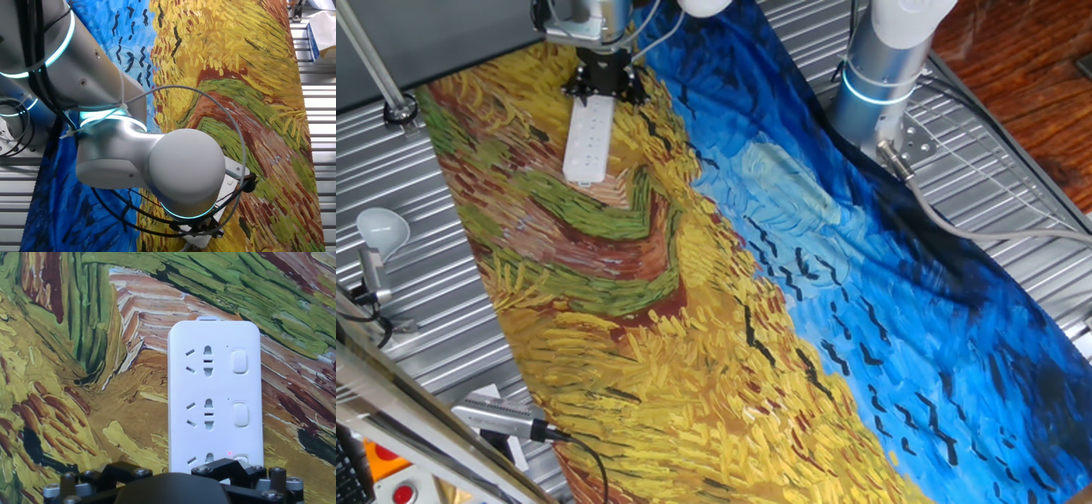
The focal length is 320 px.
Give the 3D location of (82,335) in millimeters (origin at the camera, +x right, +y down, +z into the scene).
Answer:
(-71, -35, 265)

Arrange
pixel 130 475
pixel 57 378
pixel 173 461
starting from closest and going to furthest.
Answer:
pixel 130 475
pixel 173 461
pixel 57 378

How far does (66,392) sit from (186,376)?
0.10 m

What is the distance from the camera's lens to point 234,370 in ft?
0.80

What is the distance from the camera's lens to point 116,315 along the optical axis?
0.27 meters

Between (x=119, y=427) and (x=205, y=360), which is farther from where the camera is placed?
(x=119, y=427)

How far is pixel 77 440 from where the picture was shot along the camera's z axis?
262 millimetres

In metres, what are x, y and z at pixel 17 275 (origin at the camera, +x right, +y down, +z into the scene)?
(-0.122, -0.084, 0.262)

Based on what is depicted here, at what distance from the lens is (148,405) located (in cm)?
26.8

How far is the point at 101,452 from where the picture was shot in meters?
0.26

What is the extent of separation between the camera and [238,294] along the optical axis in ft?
0.91

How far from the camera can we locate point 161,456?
267mm

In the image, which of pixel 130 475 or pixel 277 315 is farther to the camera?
pixel 277 315

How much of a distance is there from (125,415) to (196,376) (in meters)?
0.07

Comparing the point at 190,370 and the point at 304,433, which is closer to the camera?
the point at 190,370

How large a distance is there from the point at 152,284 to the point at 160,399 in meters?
0.10

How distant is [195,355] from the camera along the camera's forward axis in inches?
9.58

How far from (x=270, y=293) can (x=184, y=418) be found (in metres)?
0.14

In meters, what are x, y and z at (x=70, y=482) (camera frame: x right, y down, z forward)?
(-0.042, 0.045, 0.139)

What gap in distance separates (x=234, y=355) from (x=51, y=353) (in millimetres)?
148

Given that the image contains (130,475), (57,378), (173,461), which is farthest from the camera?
(57,378)

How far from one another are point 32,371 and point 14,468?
7.8 cm

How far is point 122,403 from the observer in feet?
0.87
